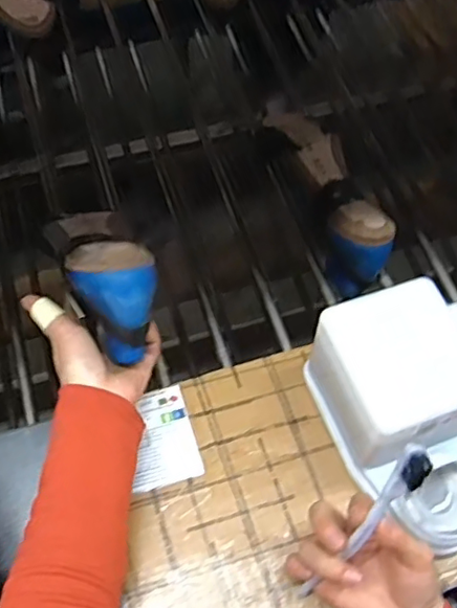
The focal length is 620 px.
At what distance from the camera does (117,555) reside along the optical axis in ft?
1.40

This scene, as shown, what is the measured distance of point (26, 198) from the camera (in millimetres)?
1140

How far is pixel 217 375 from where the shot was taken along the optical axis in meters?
0.55

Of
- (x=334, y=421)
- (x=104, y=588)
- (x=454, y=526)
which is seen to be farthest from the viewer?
(x=334, y=421)

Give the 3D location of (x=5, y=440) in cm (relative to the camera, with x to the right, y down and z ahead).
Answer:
(-19.2, 11.8, 53.4)

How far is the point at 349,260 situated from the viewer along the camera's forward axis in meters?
0.65

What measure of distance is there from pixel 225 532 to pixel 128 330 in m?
0.18

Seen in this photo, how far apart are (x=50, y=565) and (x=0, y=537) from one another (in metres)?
0.11

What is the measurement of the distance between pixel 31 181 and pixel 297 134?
2.042 feet

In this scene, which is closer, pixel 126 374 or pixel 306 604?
pixel 306 604

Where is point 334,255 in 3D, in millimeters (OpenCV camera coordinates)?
(114, -50, 666)

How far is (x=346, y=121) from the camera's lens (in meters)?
1.18

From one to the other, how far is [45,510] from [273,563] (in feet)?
0.58

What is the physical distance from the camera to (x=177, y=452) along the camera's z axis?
20.11 inches

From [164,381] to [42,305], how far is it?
0.485 feet

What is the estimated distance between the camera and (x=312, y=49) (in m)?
1.17

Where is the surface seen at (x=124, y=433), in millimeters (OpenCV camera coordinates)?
(-77, 97, 454)

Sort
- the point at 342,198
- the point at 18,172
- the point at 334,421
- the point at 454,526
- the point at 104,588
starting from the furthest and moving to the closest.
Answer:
the point at 18,172
the point at 342,198
the point at 334,421
the point at 454,526
the point at 104,588

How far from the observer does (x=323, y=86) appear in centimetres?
119.1

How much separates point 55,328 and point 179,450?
0.14 metres

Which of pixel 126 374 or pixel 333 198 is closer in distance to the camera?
pixel 126 374

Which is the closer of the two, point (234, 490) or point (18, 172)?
point (234, 490)

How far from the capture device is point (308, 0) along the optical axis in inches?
43.91
